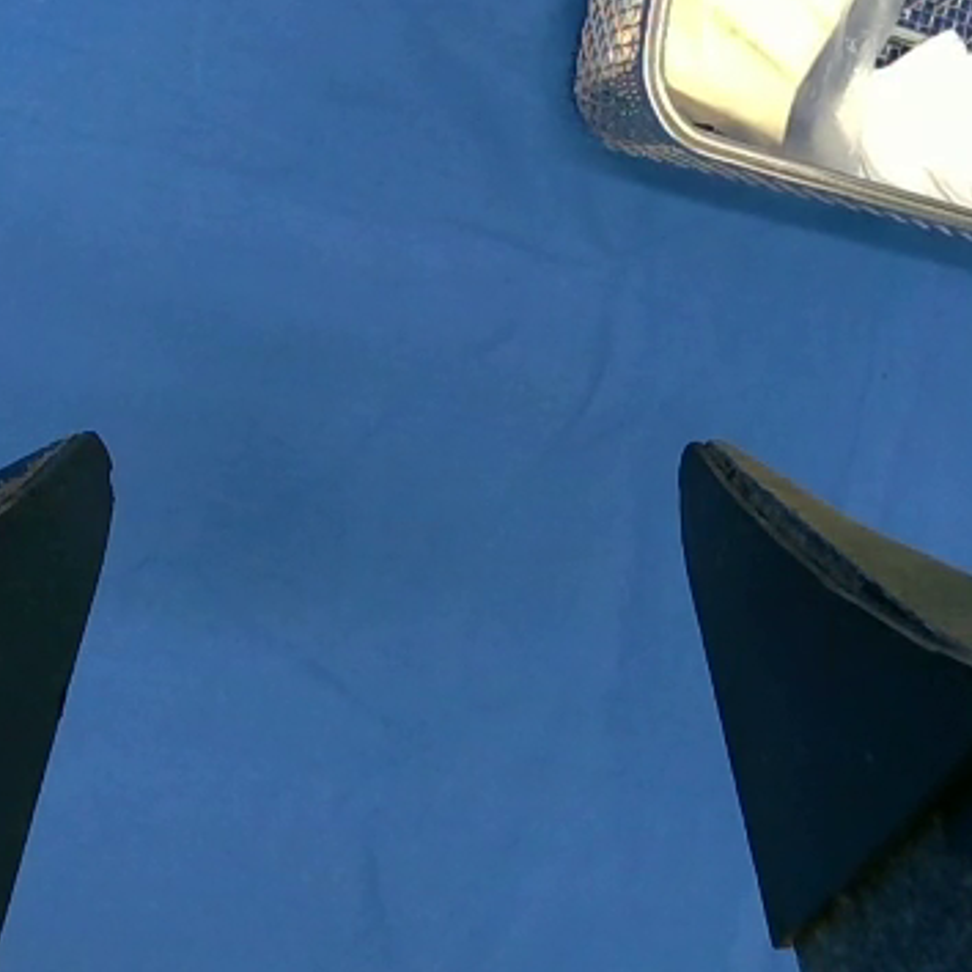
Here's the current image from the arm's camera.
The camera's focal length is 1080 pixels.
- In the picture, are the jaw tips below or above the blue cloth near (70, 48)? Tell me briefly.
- The jaw tips appear below the blue cloth near (70, 48) in the picture.
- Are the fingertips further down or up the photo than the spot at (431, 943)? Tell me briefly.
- In the photo, the fingertips appear further up.
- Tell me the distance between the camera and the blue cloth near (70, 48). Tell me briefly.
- Depth: 320 millimetres.
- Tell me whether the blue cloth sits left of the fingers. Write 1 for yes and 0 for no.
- 1
